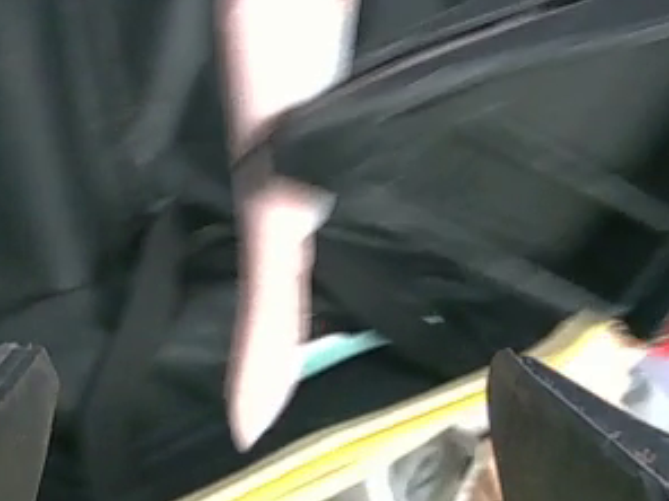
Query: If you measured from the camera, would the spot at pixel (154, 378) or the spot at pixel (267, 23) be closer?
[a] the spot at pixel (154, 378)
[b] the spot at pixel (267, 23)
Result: b
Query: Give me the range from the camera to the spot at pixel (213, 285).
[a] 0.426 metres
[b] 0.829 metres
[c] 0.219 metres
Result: a
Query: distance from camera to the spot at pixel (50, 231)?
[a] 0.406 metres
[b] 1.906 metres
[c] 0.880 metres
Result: a
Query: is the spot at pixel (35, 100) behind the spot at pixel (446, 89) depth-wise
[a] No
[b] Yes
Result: b
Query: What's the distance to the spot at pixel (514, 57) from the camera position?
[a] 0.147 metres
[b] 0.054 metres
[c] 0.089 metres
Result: a
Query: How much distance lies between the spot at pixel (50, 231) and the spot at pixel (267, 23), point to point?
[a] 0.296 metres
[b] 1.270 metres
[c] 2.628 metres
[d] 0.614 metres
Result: a
